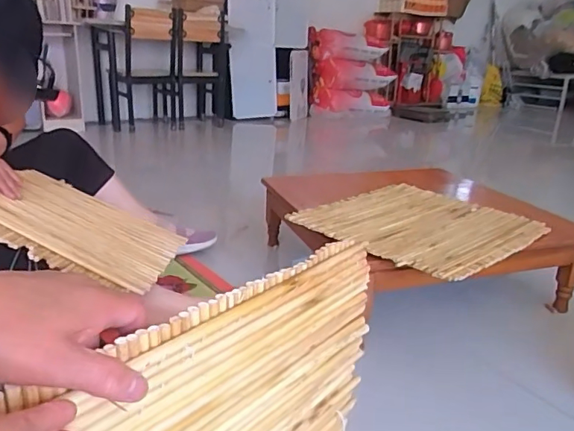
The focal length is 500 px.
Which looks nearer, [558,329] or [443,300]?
[558,329]

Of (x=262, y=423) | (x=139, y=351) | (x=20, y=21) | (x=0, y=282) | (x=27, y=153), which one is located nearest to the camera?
(x=0, y=282)

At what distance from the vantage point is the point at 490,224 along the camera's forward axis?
119.5 cm

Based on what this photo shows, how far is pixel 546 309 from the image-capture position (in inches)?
52.00

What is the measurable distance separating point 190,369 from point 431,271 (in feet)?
2.29

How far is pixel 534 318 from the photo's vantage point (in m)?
1.30

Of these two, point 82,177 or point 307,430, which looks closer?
point 307,430

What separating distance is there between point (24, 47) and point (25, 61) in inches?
1.37

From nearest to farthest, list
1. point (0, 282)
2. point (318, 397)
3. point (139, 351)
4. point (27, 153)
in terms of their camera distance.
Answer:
1. point (0, 282)
2. point (139, 351)
3. point (318, 397)
4. point (27, 153)

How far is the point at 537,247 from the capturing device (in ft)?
3.85

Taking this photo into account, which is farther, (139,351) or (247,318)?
(247,318)

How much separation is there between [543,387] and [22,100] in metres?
1.29

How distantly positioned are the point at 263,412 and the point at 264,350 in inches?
2.44

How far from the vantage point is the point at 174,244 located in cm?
123.2

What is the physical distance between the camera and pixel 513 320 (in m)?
1.29

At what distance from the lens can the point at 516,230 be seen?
116.2 cm

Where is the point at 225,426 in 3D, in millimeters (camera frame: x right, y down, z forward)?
(-46, 158, 373)

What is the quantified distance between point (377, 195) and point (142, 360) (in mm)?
1152

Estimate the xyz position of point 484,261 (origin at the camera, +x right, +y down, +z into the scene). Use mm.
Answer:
(399, 93, 1007)

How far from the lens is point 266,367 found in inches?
15.57

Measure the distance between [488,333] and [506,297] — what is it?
224mm

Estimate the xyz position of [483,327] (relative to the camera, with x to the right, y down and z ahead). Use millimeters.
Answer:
(493, 281, 1248)

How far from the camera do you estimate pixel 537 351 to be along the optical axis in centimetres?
111.8
